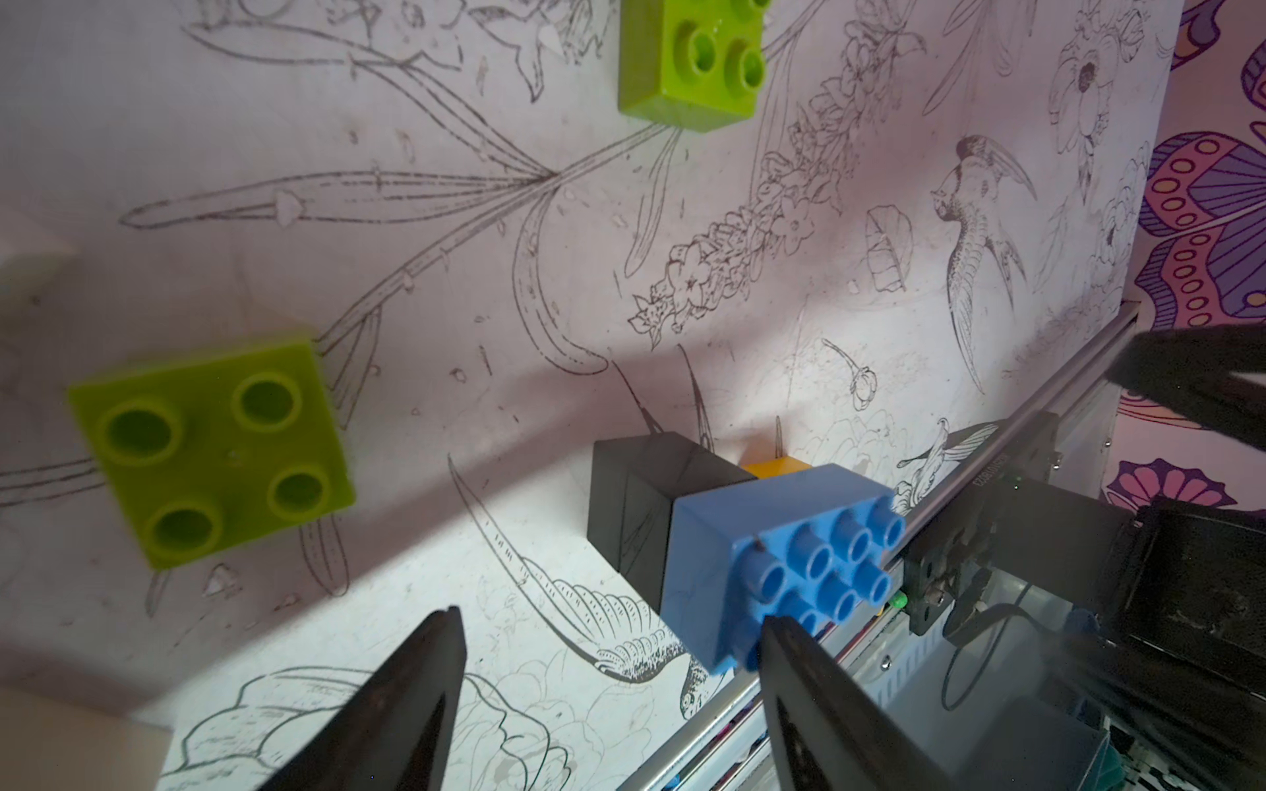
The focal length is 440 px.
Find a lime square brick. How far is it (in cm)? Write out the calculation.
Position in the image: (213, 435)
Opposite edges: (186, 359), (244, 541)
Apparent size = sqrt((244 - 186)**2 + (541 - 359)**2) = 191 px
Real size ~ 3.1 cm
Distance from the camera = focal length * real size / apparent size = 440 * 3.1 / 191 = 7.1 cm
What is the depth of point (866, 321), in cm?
20.1
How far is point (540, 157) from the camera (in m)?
0.111
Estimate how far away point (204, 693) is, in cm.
9.9
